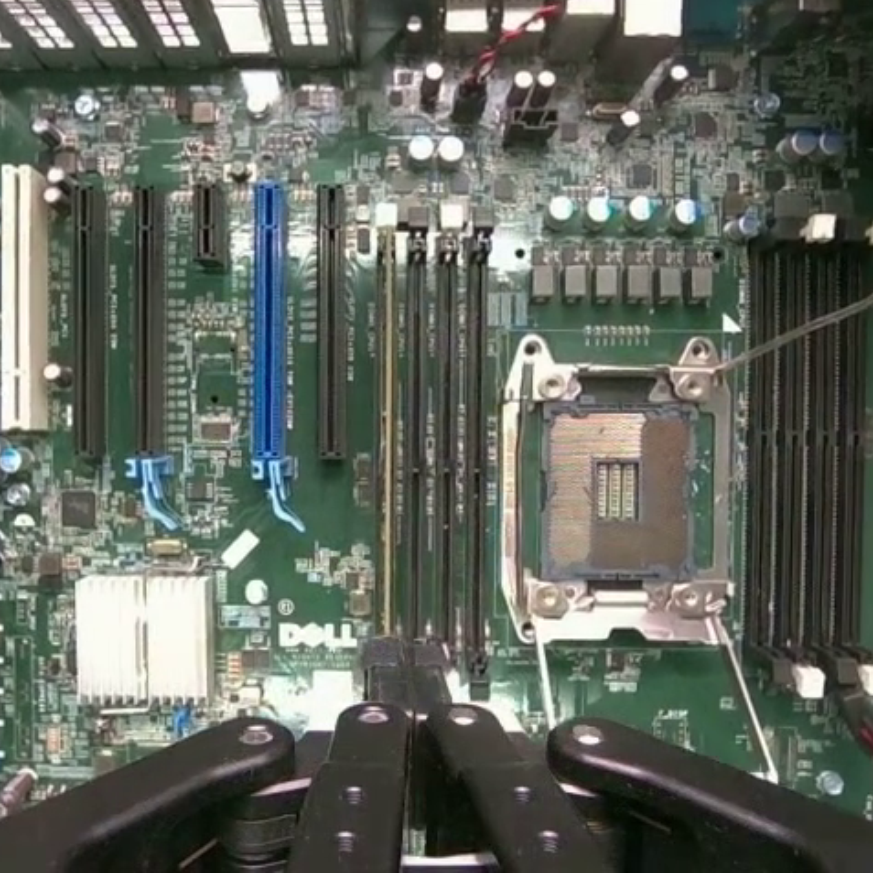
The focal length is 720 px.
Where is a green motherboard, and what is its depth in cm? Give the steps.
Pixel: (191, 581)
Edges: (0, 444), (746, 406)
Apparent size = √((746 - 0)² + (444 - 406)²) = 747 px
True size ≈ 25.4 cm
Depth = focal length · true size / apparent size = 720 · 25.4 / 747 = 24.5 cm
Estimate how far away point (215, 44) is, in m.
0.23
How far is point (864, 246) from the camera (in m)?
0.23
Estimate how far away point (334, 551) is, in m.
0.24
